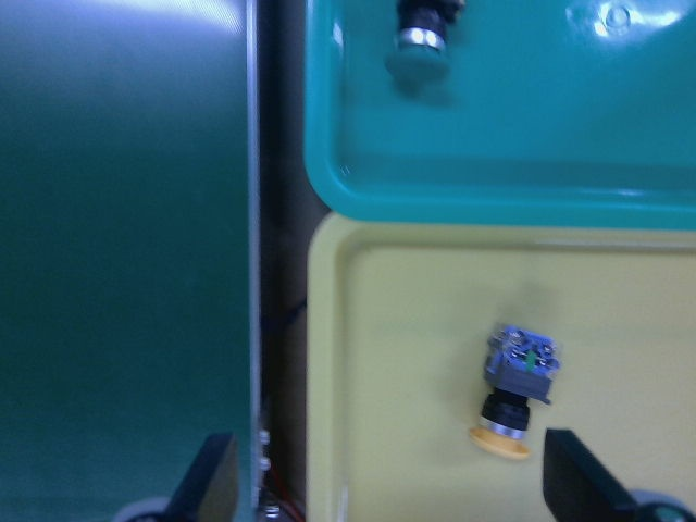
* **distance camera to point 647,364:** 13in
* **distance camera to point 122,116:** 9in
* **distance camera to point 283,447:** 13in
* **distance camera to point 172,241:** 9in
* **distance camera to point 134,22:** 9in
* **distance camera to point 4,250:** 9in
